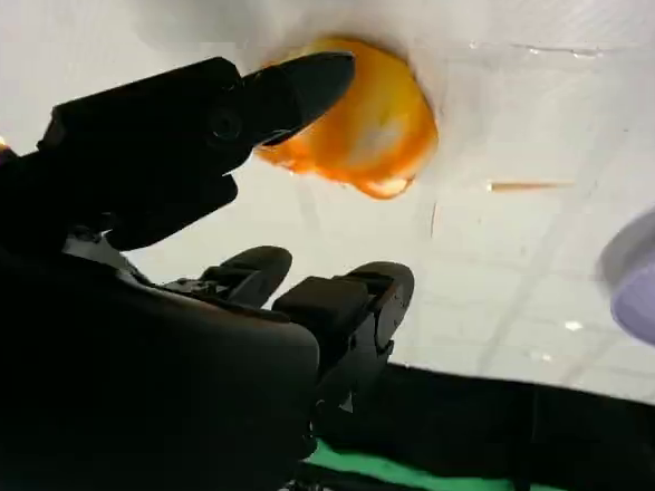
Q1. How far does the surface at [466, 189] lie from the point of view of this shot (millimeters)? Just the number.
A1. 273

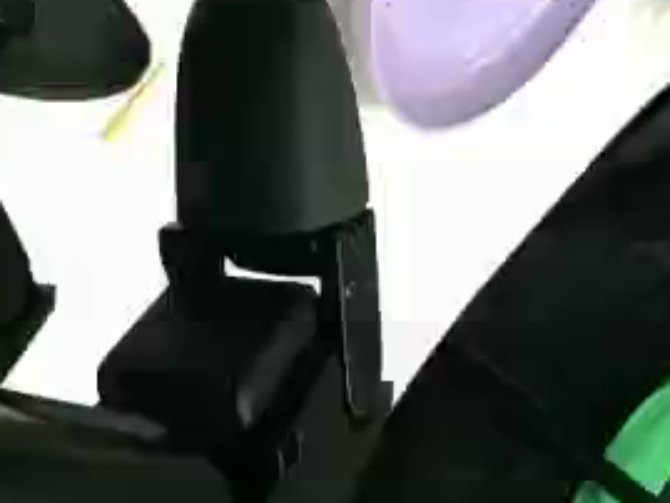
Q2. How far does the surface at [656, 160] lie from the point of view of this shot (millimeters)? Just the number.
A2. 1008

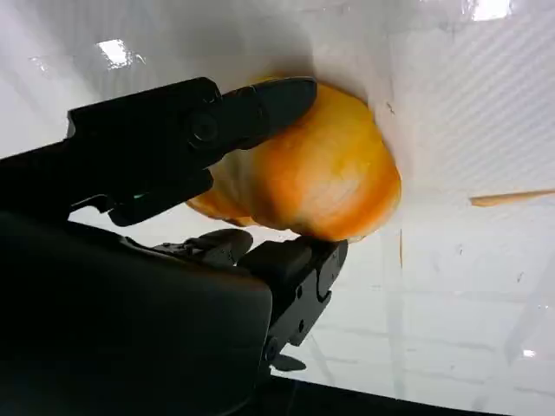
Q3. How far does the surface at [146, 50] lie from the point of view of this shot (millimeters)? Just the number.
A3. 150

